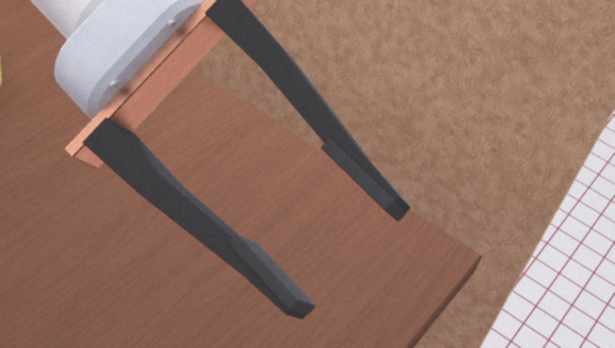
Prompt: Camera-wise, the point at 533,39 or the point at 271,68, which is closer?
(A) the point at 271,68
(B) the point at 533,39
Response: (A)

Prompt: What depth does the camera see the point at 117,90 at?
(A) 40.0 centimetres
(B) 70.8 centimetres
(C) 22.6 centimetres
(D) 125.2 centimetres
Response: (A)

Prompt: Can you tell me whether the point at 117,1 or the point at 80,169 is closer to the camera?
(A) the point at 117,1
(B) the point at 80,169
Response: (A)

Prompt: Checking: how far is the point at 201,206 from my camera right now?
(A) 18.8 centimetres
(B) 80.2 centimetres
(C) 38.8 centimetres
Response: (C)

